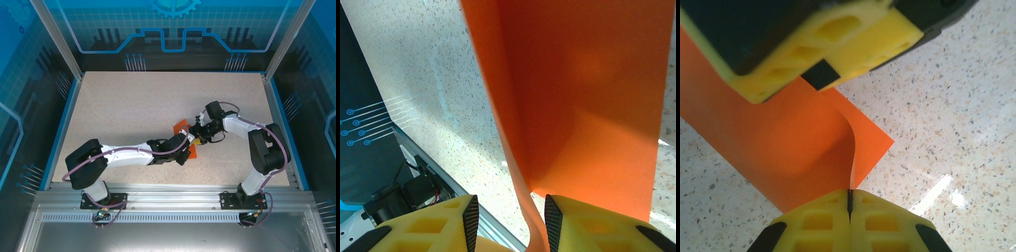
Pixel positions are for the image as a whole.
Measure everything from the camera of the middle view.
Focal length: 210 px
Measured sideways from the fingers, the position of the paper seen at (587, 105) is 4 cm to the right.
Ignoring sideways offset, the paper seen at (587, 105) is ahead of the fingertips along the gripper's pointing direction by 4 cm.
